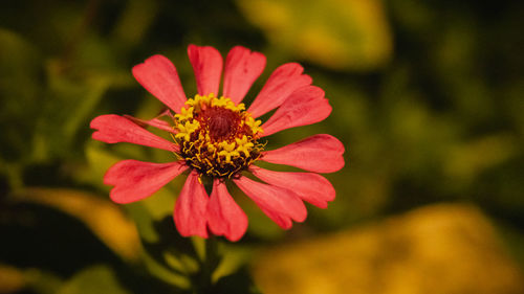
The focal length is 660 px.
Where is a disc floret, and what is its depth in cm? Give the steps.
Position in the image: (217, 136)
Endpoints: (180, 111), (255, 160)
Size in the image = sqrt((255 - 180)^2 + (160 - 111)^2) = 90 px
Physical size: about 1.9 cm
Distance from the camera = focal length * physical size / size in the image = 660 * 1.9 / 90 = 13.9 cm
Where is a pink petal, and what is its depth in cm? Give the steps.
Position in the image: (127, 133)
Endpoints: (91, 122), (178, 148)
Size in the image = sqrt((178 - 91)^2 + (148 - 122)^2) = 91 px
Physical size: about 1.8 cm
Distance from the camera = focal length * physical size / size in the image = 660 * 1.8 / 91 = 13.1 cm
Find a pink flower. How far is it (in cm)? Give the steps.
Position in the image: (225, 141)
Endpoints: (93, 133), (343, 152)
Size in the image = sqrt((343 - 93)^2 + (152 - 133)^2) = 251 px
Physical size: about 5.3 cm
Distance from the camera = focal length * physical size / size in the image = 660 * 5.3 / 251 = 13.9 cm
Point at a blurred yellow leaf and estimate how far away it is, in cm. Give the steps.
Position in the image: (91, 217)
Endpoints: (27, 188), (139, 243)
Size in the image = sqrt((139 - 27)^2 + (243 - 188)^2) = 125 px
Physical size: about 3.7 cm
Distance from the camera = focal length * physical size / size in the image = 660 * 3.7 / 125 = 19.5 cm
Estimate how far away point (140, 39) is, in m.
0.22
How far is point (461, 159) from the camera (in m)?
0.24
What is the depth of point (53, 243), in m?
0.18
